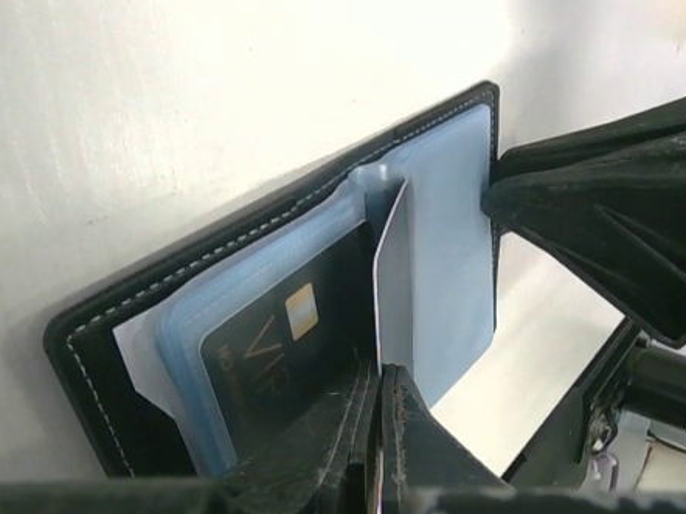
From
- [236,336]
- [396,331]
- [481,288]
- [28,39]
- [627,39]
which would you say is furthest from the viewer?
[627,39]

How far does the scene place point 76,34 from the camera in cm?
9.9

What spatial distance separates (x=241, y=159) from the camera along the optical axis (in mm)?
130

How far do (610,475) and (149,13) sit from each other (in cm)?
61.9

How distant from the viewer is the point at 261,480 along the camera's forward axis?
75 mm

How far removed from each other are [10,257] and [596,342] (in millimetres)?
393

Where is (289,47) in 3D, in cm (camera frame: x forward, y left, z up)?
(13.2, 1.1, 4.4)

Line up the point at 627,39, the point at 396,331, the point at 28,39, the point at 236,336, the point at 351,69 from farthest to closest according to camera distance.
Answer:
the point at 627,39
the point at 396,331
the point at 351,69
the point at 236,336
the point at 28,39

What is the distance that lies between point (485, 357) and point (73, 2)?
0.681ft

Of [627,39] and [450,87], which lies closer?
[450,87]

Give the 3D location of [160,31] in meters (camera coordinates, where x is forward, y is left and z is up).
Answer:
(0.110, 0.031, 0.038)

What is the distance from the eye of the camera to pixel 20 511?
0.112 feet

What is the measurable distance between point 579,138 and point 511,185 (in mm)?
28

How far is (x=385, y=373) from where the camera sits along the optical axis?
128 mm

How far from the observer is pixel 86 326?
107 millimetres

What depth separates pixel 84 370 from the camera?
107mm

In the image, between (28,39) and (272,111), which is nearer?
(28,39)

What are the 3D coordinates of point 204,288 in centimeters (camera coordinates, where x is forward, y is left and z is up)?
(11.8, 2.6, -0.6)

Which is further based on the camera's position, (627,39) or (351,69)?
(627,39)

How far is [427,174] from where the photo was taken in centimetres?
17.0

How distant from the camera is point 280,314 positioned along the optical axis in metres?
0.131

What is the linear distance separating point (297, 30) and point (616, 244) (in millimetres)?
121
